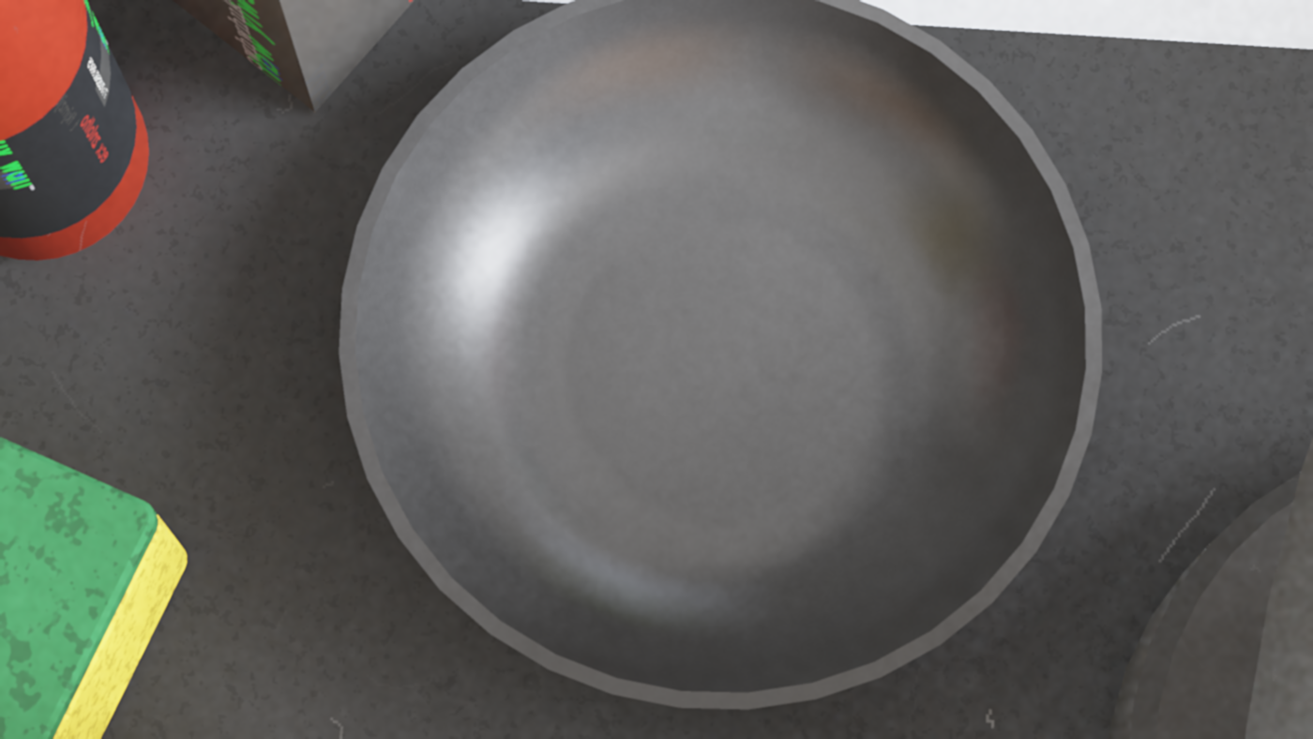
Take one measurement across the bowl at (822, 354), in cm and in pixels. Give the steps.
True size ~ 14.0 cm
Edges: (339, 354), (1101, 354)
Apparent size = 1101 - 339 = 762 px
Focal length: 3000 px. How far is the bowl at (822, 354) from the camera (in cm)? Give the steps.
Distance = focal length * true size / apparent size = 3000 * 14.0 / 762 = 55.1 cm
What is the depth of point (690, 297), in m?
0.582
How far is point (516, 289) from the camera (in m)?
0.580
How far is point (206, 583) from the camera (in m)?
0.571
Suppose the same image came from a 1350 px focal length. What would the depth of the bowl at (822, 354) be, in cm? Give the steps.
Distance = focal length * true size / apparent size = 1350 * 14.0 / 762 = 24.8 cm
